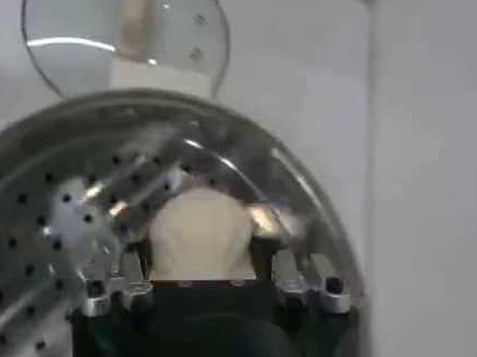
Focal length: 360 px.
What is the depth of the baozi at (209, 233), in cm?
20.1
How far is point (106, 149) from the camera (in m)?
0.297
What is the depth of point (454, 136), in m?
0.431
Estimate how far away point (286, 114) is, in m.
0.534
